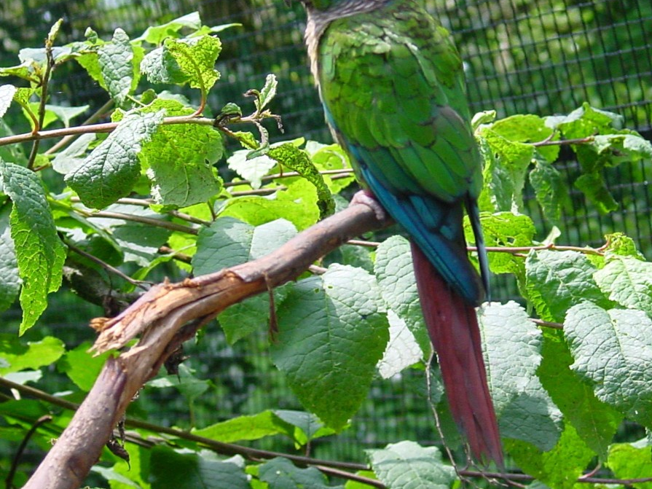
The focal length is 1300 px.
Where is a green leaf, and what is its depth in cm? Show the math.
Position in the image: (331, 341)
Edge pixels: (323, 421), (339, 266)
Apparent size = √((339 − 323)² + (421 − 266)²) = 156 px
True size ≈ 6.0 cm
Distance = focal length × true size ÷ apparent size = 1300 × 6.0 ÷ 156 = 50.0 cm
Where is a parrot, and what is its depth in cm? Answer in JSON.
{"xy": [403, 143], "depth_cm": 59.4}
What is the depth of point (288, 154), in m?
0.516
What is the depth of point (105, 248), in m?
0.605
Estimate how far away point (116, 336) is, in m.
0.421
